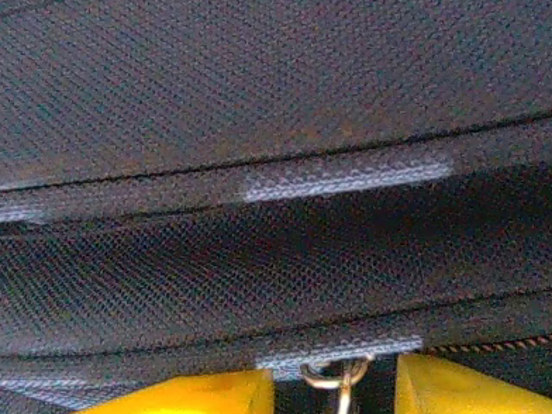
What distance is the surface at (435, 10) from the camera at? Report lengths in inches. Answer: 3.3 in
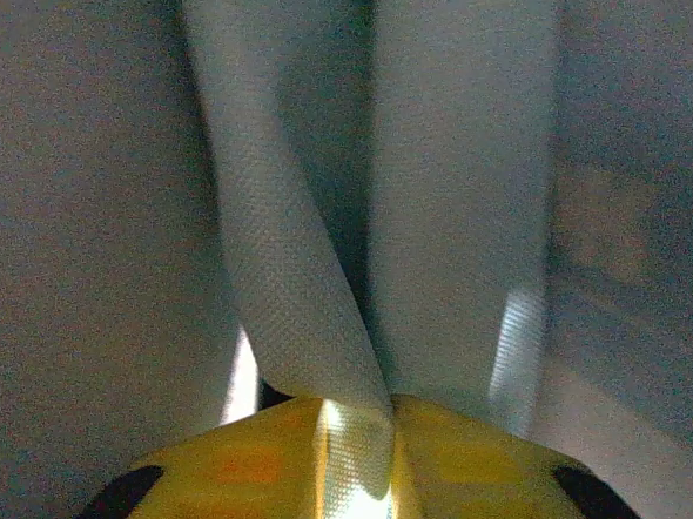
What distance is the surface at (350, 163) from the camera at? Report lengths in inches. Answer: 4.1 in
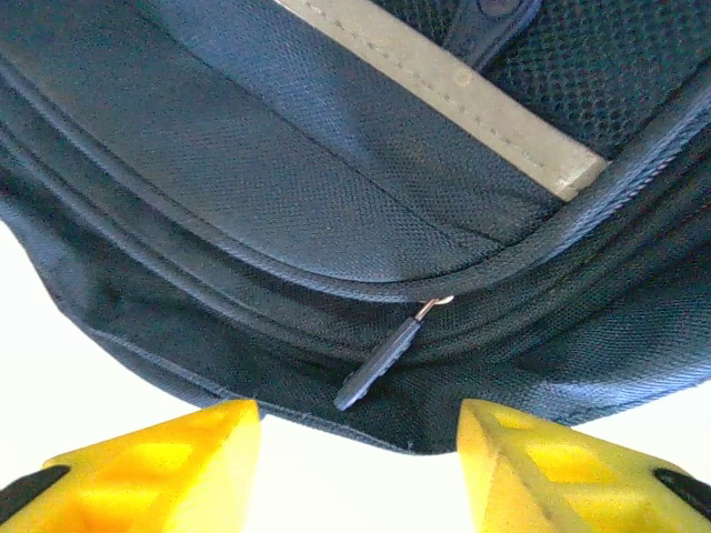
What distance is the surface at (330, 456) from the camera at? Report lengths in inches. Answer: 8.1 in
